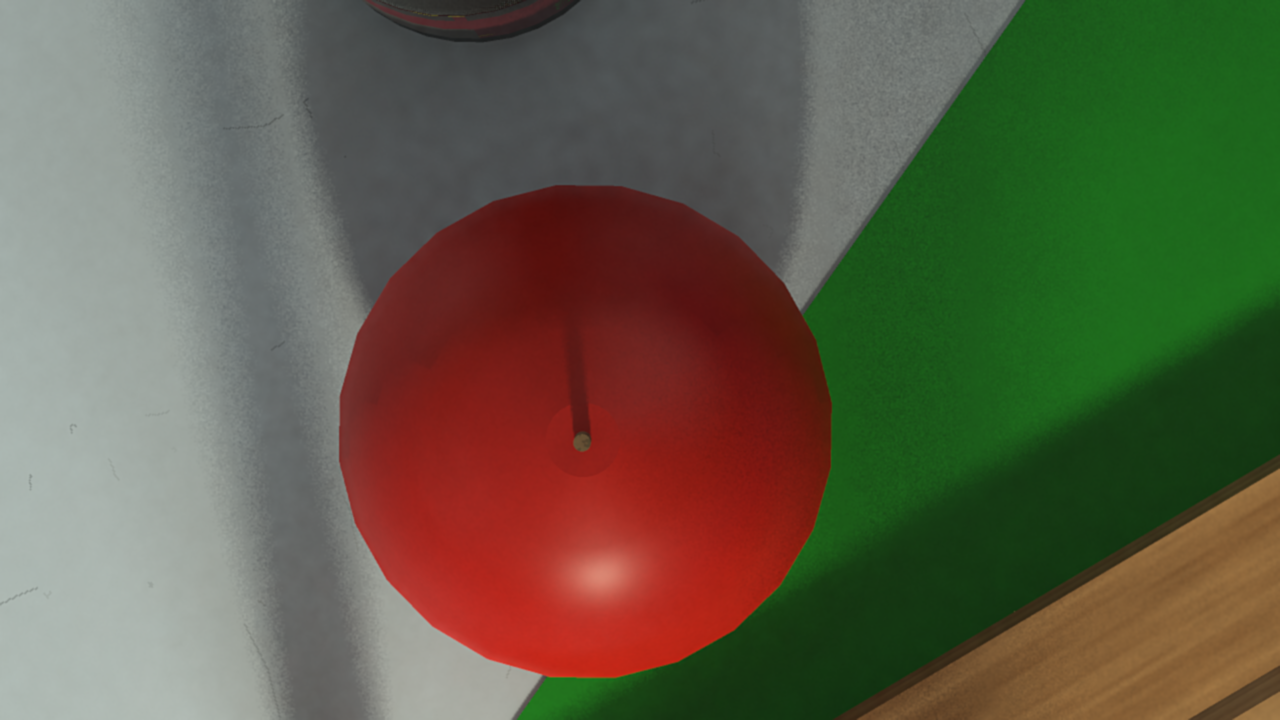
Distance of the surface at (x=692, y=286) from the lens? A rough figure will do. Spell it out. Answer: sixty-five centimetres
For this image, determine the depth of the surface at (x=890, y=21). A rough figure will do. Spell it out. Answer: seventy-one centimetres
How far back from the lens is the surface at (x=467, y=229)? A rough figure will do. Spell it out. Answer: sixty-six centimetres
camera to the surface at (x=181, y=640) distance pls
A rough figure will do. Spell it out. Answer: seventy-one centimetres
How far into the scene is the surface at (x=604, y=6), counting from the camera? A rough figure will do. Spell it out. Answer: seventy-one centimetres
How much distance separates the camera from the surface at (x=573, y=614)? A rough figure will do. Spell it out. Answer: sixty-five centimetres
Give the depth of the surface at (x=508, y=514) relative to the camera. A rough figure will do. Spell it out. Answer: sixty-five centimetres
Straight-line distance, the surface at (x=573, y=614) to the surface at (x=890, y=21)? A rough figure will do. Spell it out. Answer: twelve centimetres
